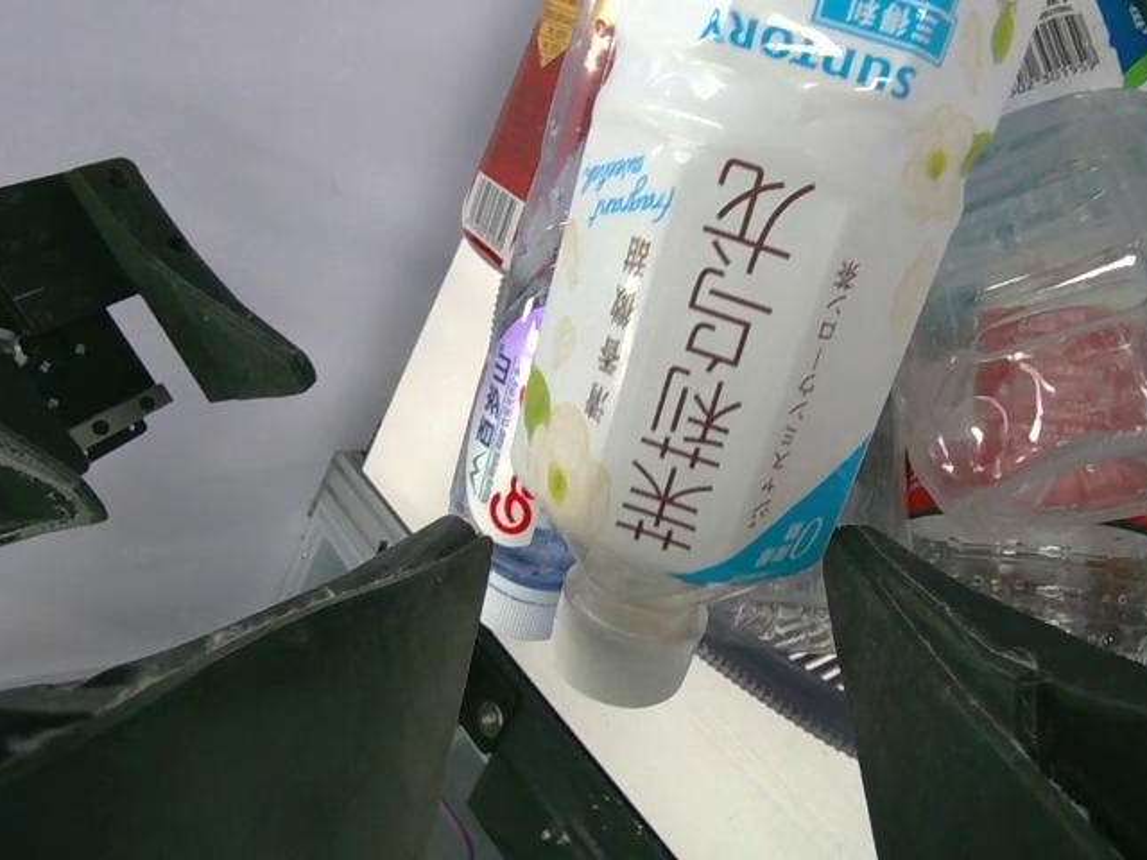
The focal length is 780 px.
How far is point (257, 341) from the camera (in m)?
0.281
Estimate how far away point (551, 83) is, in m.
0.220
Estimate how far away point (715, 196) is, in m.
0.096
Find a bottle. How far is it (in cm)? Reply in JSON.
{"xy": [796, 115], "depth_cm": 9.3}
